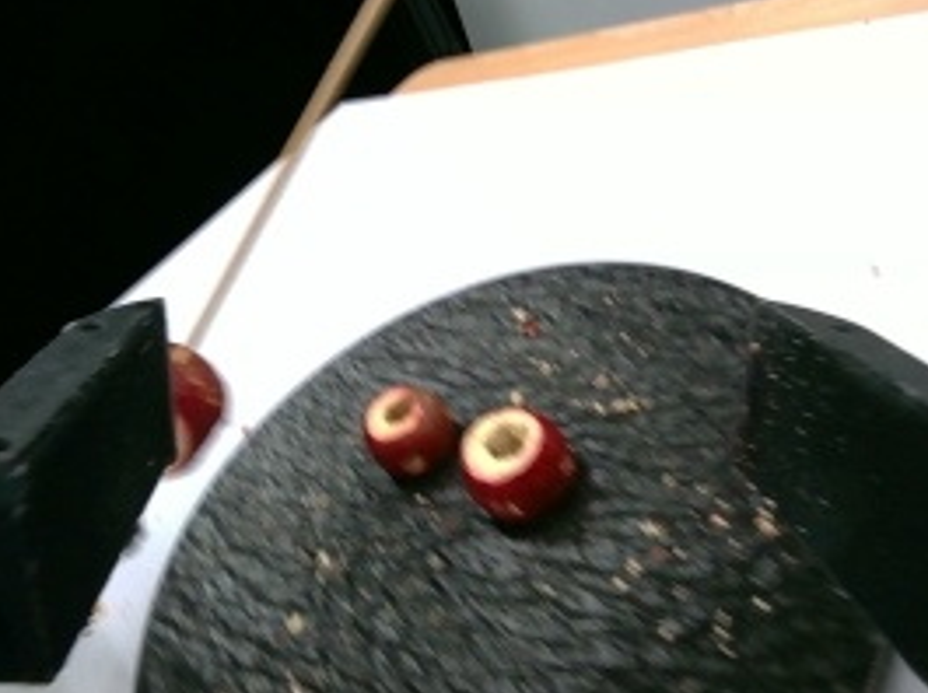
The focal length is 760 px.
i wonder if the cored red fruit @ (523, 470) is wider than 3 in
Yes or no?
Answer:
no
